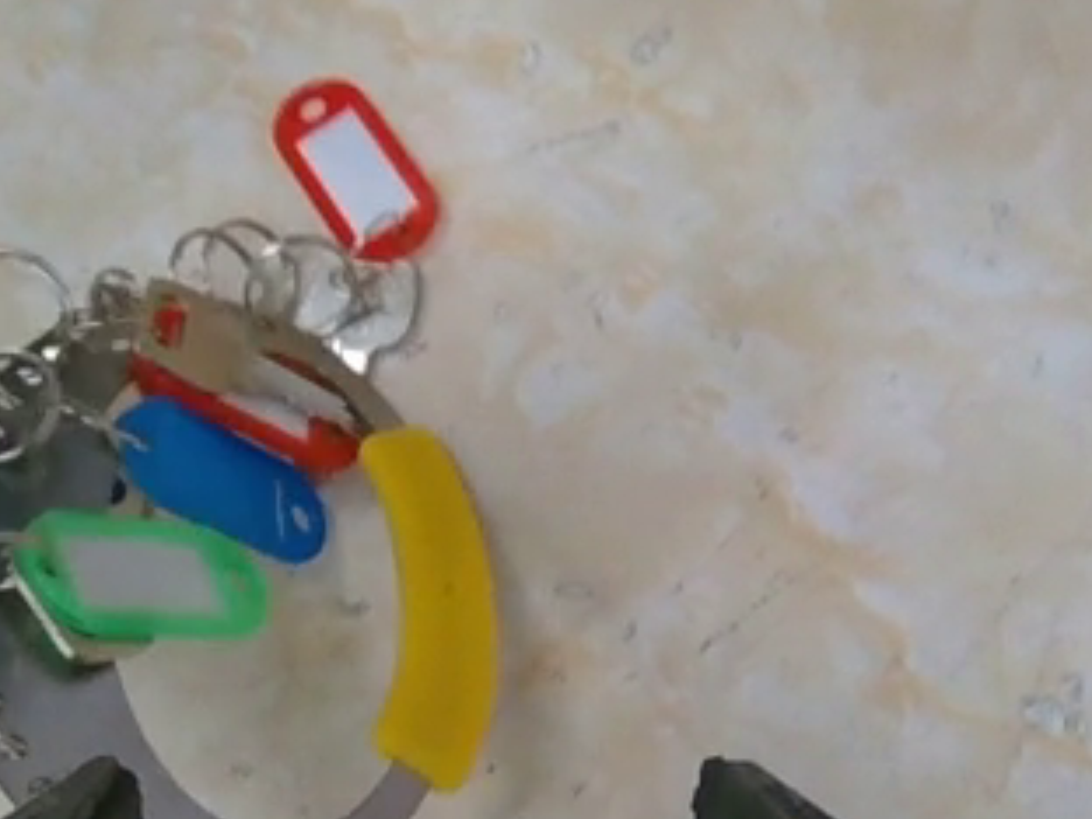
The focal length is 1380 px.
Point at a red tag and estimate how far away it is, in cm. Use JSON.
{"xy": [341, 152], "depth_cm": 28.9}
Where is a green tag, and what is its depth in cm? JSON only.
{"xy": [117, 575], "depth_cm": 21.3}
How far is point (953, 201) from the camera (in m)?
0.26
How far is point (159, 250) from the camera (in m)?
0.29
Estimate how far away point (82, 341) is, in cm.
23.5
